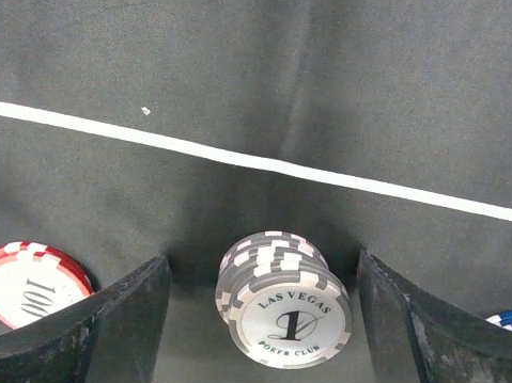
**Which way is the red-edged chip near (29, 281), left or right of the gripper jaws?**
Left.

